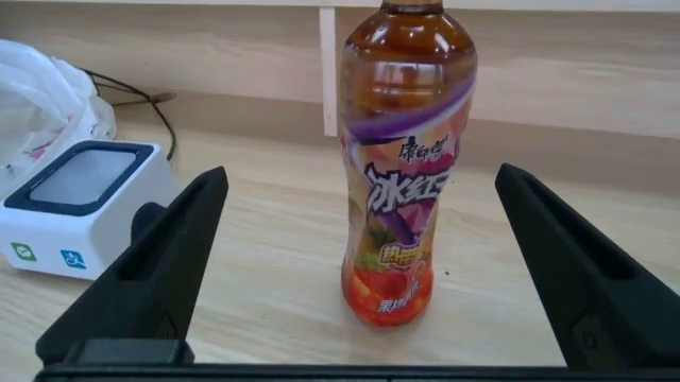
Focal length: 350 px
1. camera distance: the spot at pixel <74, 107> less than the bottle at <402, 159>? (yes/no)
no
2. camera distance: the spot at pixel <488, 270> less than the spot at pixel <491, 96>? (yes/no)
yes
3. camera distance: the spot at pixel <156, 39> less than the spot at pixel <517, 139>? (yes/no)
no
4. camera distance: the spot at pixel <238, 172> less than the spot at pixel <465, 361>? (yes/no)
no
